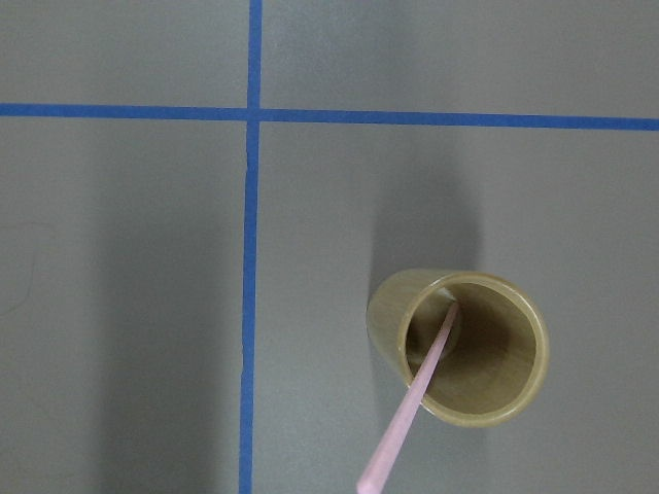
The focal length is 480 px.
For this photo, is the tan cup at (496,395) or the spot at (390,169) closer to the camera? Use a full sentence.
Looking at the tan cup at (496,395) and the spot at (390,169), what sits nearer the lens is the tan cup at (496,395).
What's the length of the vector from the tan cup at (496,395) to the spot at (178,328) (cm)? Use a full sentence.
A string stretched from the tan cup at (496,395) to the spot at (178,328) would measure 23.7 centimeters.
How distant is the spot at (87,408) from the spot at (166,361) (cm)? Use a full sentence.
A straight line from the spot at (166,361) to the spot at (87,408) would be 7.0 centimeters long.
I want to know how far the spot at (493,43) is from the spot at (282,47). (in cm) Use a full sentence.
Taking depth into account, the spot at (493,43) and the spot at (282,47) are 17.1 centimeters apart.
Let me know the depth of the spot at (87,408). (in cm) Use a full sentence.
The z-distance from the camera to the spot at (87,408) is 36.8 centimeters.
